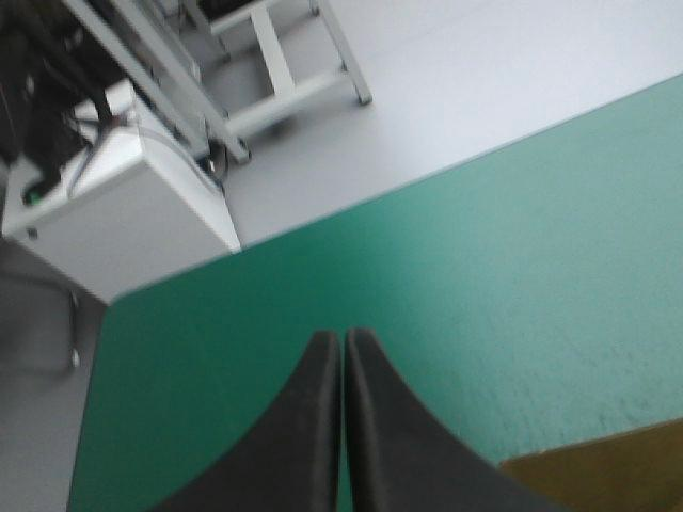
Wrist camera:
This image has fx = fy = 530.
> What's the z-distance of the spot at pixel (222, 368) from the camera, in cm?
approx. 55.4 centimetres
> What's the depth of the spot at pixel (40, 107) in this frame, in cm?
approx. 127.1 centimetres
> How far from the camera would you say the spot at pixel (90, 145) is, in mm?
approx. 1381 millimetres
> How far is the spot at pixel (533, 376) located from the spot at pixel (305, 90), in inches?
approx. 69.6 inches
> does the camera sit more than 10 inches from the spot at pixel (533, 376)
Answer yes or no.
yes
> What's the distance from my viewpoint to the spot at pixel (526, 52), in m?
approx. 1.795 metres
